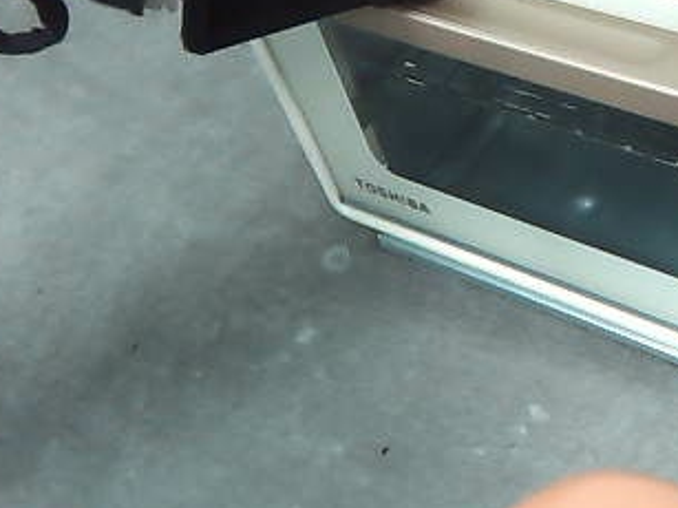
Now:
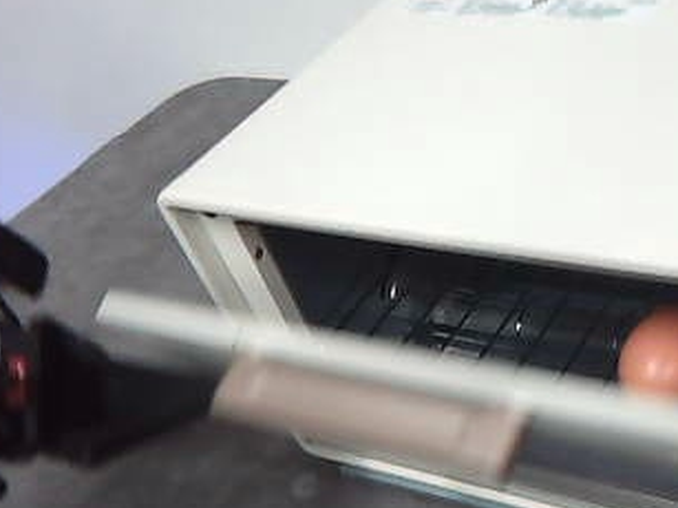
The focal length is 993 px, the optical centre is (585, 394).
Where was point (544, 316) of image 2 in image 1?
hidden
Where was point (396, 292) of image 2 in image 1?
hidden
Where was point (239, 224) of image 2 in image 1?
out of view
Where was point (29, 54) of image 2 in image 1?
out of view
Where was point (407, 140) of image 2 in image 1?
out of view
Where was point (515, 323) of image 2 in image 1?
hidden
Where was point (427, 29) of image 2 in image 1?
out of view
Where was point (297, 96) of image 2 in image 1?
out of view
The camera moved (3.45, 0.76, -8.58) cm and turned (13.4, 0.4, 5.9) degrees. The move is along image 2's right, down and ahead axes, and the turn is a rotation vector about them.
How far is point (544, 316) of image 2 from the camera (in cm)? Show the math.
Same point in image 1: hidden, so can't triangulate
Depth ≈ 60.4 cm
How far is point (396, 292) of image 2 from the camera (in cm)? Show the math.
Same point in image 1: hidden, so can't triangulate
Depth ≈ 58.7 cm
